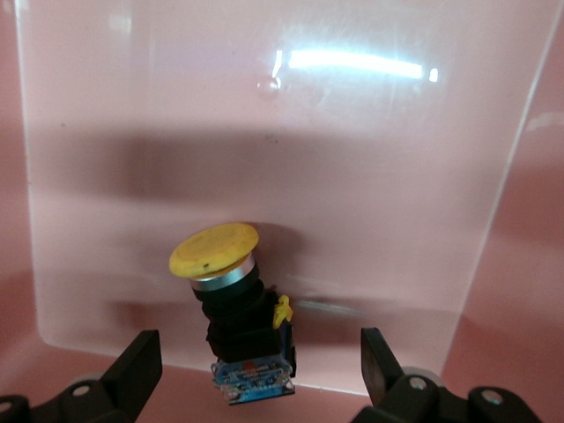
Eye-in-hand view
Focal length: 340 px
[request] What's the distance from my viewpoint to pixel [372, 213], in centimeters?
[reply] about 15.6 cm
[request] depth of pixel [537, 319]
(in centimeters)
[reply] about 12.1 cm
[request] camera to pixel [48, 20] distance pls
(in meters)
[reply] about 0.143 m
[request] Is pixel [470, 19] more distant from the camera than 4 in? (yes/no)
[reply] yes
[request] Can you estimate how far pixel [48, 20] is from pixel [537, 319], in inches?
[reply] about 8.9 in
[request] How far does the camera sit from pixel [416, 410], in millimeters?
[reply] about 93 mm
